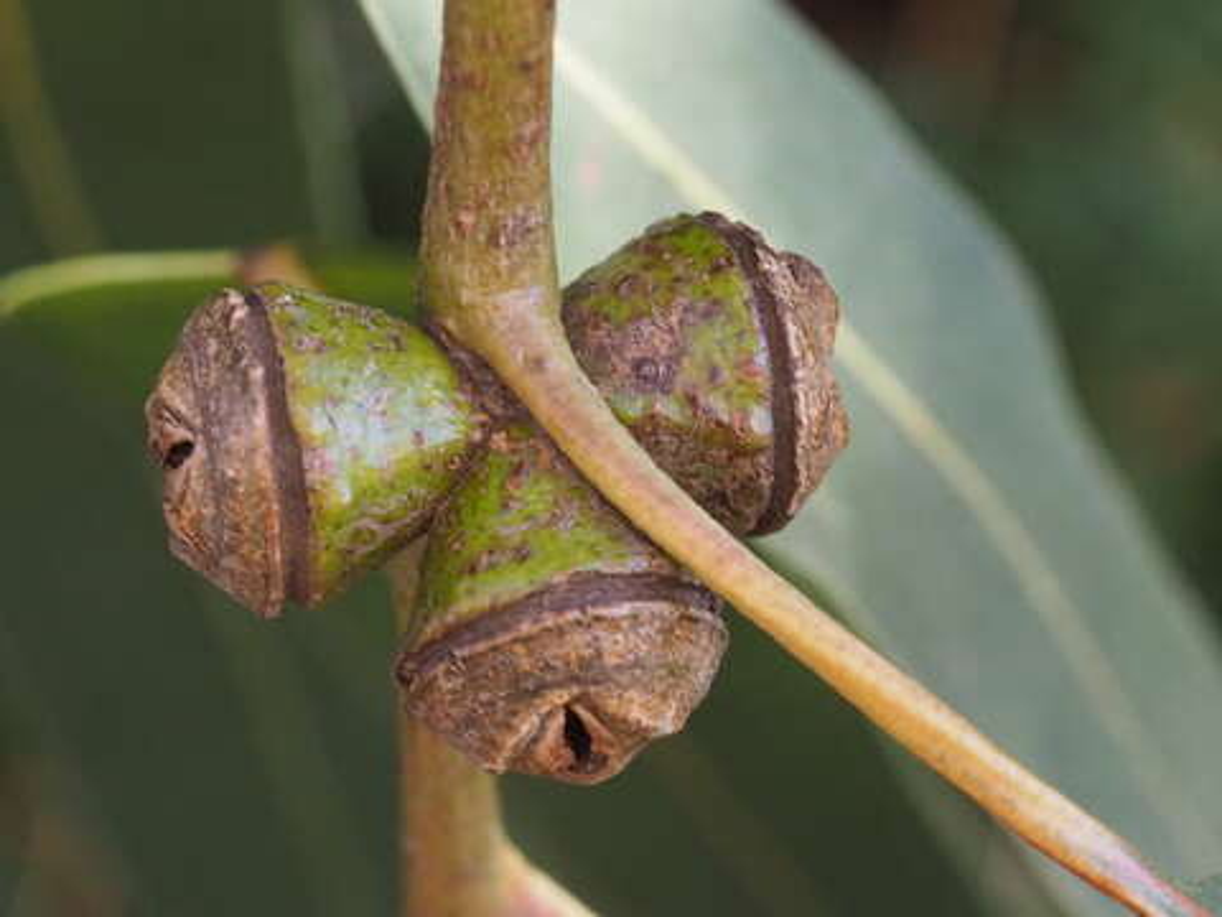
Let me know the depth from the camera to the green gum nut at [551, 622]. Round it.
The camera is 5in from the green gum nut at [551, 622].
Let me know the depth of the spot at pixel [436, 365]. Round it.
The camera is 5in from the spot at pixel [436, 365].
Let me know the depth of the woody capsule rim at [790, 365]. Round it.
The camera is 5in from the woody capsule rim at [790, 365].
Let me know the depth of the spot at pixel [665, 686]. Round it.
The camera is 5in from the spot at pixel [665, 686].
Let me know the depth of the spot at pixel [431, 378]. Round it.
The camera is 5in from the spot at pixel [431, 378].
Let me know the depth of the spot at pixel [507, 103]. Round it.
The camera is 4in from the spot at pixel [507, 103].
